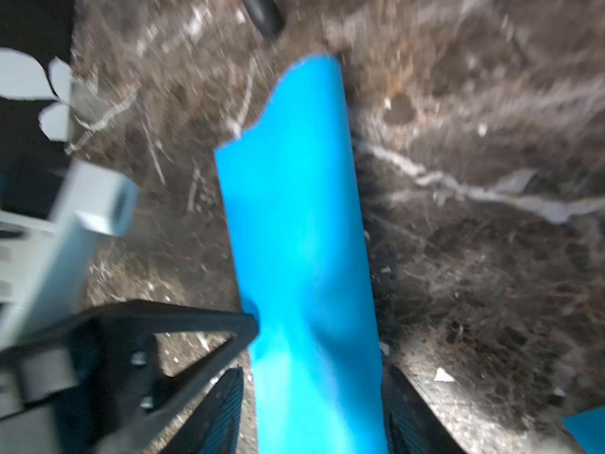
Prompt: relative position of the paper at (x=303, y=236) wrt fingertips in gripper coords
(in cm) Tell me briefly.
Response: Approximately 0.4 cm left, 2.5 cm up and 5.8 cm forward.

